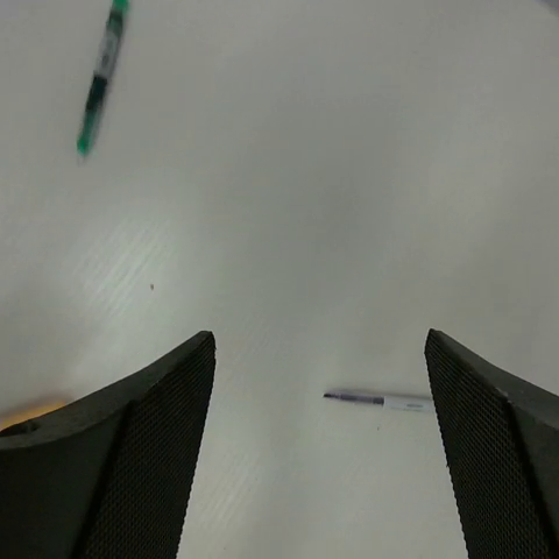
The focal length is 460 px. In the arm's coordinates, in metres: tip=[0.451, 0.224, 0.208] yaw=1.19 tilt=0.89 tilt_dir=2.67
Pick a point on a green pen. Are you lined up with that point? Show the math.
Green pen: pixel (94, 96)
Where the gripper would land if it went straight down: (292, 313)
Gap right in the image ≈ -0.140 m
Gap up in the image ≈ 0.156 m
Image right, in the arm's axes = (cos(yaw), sin(yaw)) = (cos(1.19), sin(1.19)) = (0.372, 0.928)
Image up, in the arm's axes = (-sin(yaw), cos(yaw)) = (-0.928, 0.372)
Move = gap right · image right + gap up · image up = -0.140 · (0.372, 0.928) + 0.156 · (-0.928, 0.372) = (-0.197, -0.072) m
Goal = tip + move = (0.451, 0.224) + (-0.197, -0.072) = (0.254, 0.152) m
Distance to move = √((-0.197)² + (-0.072)²) = 0.210 m
Lined up (within 0.02 m)? 0.210 ≥ 0.02, so no
